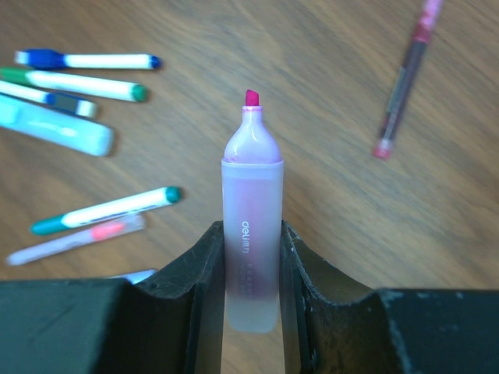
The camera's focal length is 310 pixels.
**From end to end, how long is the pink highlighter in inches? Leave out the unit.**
4.0

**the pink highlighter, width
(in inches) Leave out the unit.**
0.9

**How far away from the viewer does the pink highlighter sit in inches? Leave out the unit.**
4.5

